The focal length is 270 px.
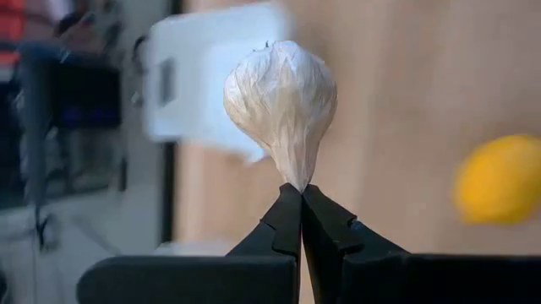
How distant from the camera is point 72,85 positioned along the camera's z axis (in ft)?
6.338

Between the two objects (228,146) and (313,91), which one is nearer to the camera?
(313,91)

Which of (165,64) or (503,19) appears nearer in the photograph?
(503,19)

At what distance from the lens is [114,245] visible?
249.9 cm

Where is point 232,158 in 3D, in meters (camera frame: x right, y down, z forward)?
(-0.055, 0.005, 0.376)

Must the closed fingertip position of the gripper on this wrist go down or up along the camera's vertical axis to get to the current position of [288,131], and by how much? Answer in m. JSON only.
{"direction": "up", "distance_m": 0.028}

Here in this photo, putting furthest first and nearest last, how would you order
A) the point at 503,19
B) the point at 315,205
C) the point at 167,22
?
1. the point at 167,22
2. the point at 503,19
3. the point at 315,205

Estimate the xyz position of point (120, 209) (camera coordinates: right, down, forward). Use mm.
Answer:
(-1330, 475, 2375)

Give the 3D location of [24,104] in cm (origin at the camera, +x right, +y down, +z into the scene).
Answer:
(-178.1, -36.2, 194.7)

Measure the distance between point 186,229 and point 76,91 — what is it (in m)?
2.062

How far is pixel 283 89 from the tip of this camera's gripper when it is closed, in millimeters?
46

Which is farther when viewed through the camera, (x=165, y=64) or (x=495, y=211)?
(x=165, y=64)

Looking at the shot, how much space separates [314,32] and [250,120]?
218 millimetres

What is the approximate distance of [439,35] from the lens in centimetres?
22.7

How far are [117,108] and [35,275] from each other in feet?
11.807

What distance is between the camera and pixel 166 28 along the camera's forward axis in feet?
1.039

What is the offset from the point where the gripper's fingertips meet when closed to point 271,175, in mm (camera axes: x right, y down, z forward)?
(-11, 6, 230)

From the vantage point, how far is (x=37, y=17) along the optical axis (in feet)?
7.516

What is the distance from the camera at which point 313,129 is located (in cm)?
11.0

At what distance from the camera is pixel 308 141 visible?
0.357 ft

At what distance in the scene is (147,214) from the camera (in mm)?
2121

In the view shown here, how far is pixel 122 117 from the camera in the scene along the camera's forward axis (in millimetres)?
2220

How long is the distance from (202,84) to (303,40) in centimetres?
13.4

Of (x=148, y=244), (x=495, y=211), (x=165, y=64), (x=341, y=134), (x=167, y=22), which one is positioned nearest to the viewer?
(x=495, y=211)

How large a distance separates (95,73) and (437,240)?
242.5cm

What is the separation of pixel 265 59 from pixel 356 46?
0.186 meters

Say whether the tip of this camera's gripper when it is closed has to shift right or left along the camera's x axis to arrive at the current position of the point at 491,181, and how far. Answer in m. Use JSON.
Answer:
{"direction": "right", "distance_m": 0.136}
